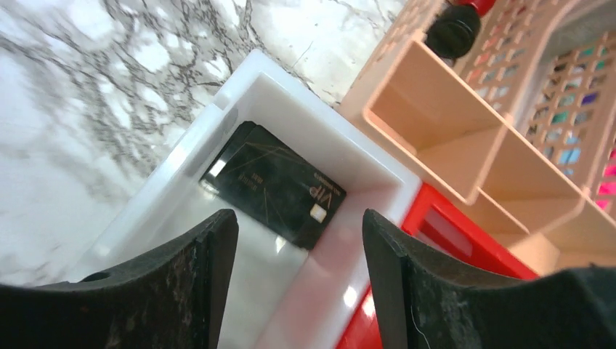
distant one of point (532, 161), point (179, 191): point (532, 161)
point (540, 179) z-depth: 21.8 cm
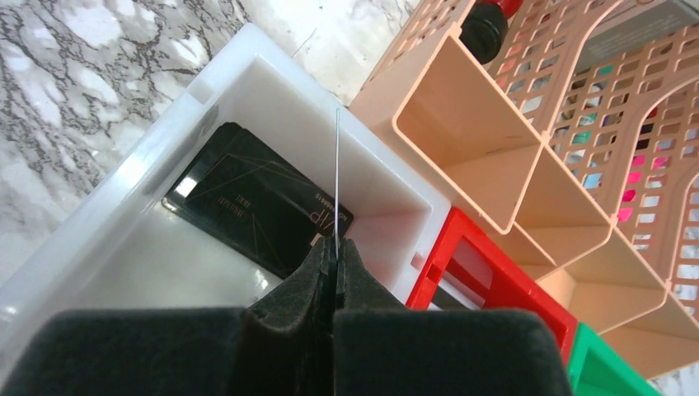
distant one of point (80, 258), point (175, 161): point (175, 161)
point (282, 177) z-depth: 20.4 cm
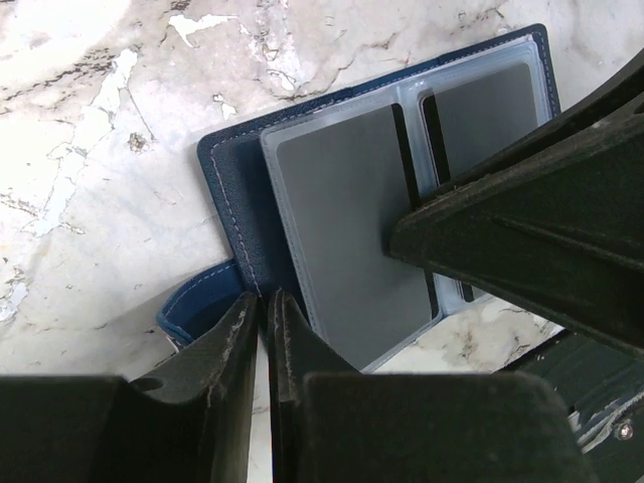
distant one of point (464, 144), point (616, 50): point (616, 50)
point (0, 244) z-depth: 11.5 cm
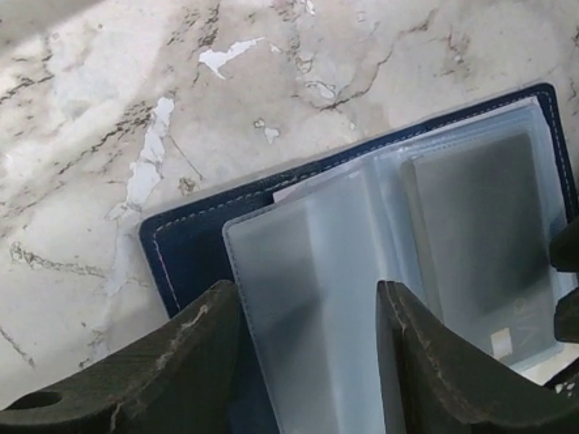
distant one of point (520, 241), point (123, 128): point (520, 241)
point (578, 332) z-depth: 17.2 cm
